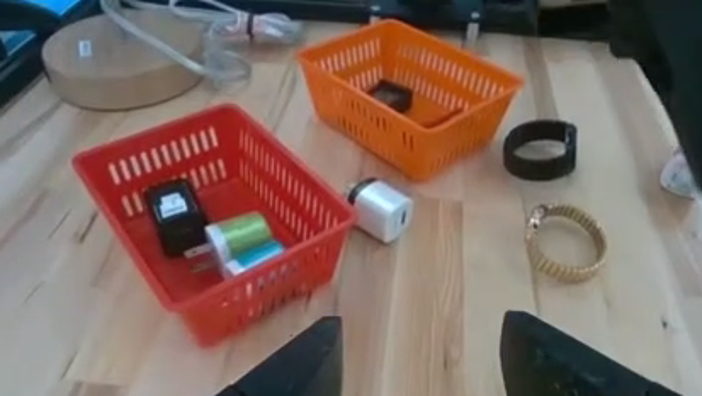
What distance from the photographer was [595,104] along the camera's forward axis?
0.505m

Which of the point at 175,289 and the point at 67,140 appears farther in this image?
the point at 67,140

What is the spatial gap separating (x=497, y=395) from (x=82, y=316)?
24.1 centimetres

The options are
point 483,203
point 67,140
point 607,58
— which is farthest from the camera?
point 607,58

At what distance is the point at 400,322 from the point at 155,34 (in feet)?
1.204

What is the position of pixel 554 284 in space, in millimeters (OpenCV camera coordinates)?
(130, 55, 341)

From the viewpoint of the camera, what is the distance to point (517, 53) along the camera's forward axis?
1.912ft

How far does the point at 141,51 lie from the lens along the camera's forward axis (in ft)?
1.665

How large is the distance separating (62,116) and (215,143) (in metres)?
0.180

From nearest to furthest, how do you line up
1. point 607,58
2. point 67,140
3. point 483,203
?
1. point 483,203
2. point 67,140
3. point 607,58

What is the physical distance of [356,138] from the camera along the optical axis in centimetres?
44.7

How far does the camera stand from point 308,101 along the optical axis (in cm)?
50.9

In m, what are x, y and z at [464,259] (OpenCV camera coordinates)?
(0.075, 0.041, 0.358)

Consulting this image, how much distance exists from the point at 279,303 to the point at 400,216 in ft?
0.321

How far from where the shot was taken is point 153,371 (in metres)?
0.297

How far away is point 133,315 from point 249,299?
0.081 meters

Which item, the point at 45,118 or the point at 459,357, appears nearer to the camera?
the point at 459,357

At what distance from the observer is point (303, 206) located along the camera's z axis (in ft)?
1.145

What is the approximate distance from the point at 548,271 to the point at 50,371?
29.6cm

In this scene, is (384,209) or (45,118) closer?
(384,209)

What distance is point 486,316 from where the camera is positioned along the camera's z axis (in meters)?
0.321

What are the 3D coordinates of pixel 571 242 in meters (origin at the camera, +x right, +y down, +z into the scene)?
(0.152, 0.030, 0.369)

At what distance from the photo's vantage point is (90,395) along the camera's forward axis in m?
0.286
